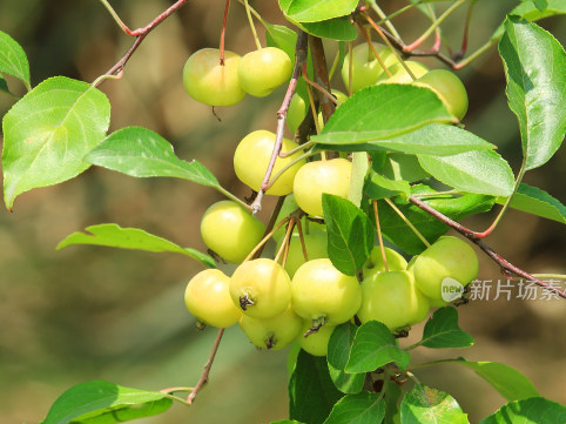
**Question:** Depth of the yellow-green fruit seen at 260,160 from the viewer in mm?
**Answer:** 498 millimeters

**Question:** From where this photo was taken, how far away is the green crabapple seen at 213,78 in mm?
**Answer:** 519 millimeters

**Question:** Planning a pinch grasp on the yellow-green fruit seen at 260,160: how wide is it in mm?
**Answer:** 24 millimeters

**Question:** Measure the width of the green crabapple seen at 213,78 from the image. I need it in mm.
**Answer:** 23 millimeters

